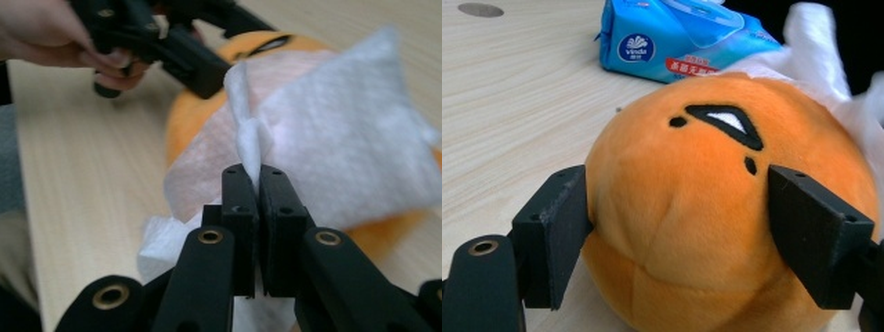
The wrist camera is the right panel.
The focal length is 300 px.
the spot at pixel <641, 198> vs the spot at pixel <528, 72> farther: The spot at pixel <528, 72>
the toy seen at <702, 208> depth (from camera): 0.08 m
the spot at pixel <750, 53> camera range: 0.31 m
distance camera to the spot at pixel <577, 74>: 0.29 m
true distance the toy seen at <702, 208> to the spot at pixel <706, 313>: 0.03 m
